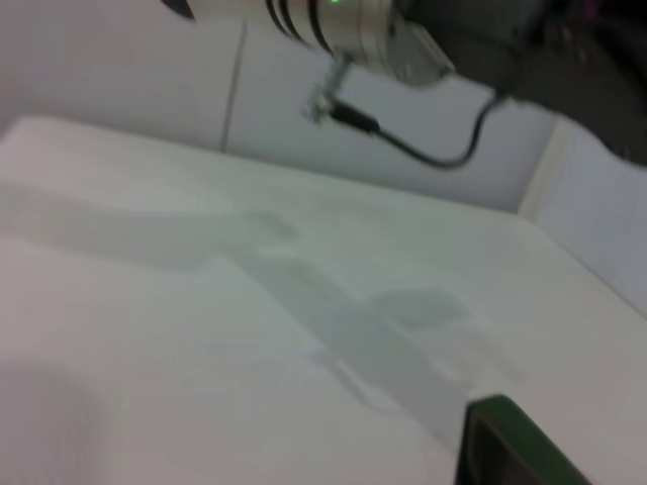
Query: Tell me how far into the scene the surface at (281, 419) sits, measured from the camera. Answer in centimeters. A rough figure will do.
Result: approximately 31 centimeters
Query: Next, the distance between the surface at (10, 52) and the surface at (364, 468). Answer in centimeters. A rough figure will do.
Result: approximately 49 centimeters
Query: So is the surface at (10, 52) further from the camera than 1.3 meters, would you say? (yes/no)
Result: no
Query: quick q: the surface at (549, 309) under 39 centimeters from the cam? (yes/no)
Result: no
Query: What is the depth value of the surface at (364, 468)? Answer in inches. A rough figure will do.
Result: approximately 12 inches
